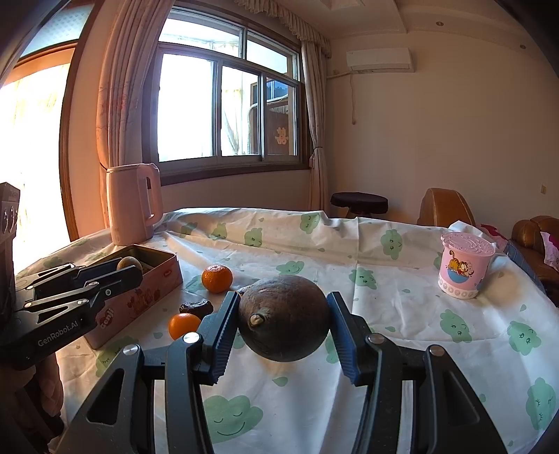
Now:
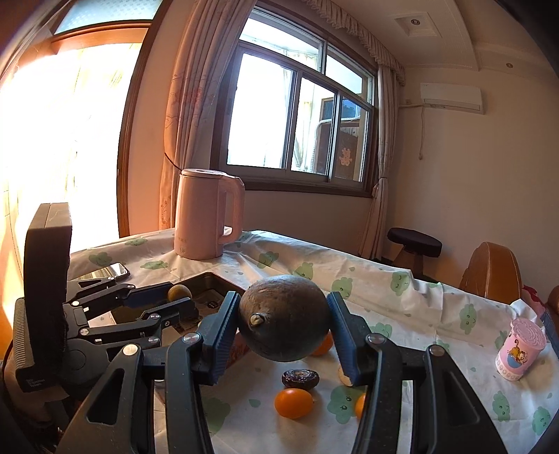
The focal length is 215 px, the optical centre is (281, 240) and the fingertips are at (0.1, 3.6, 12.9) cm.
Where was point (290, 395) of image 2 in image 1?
[180, 319]
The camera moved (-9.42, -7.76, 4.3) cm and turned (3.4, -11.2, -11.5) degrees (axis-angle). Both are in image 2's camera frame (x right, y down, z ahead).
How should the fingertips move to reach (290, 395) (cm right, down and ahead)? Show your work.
Match in image 1: (180, 319)
Lens distortion: too large to triangulate
Estimated depth ≈ 17.2 cm
Right of the camera ≈ 0.8 cm
Down from the camera ≈ 15.4 cm
Offset = (right, down, depth) - fingertips = (0.8, 15.4, 17.2) - (0.1, 3.6, 12.9) = (0.7, 11.8, 4.3) cm
Between the fingers? no
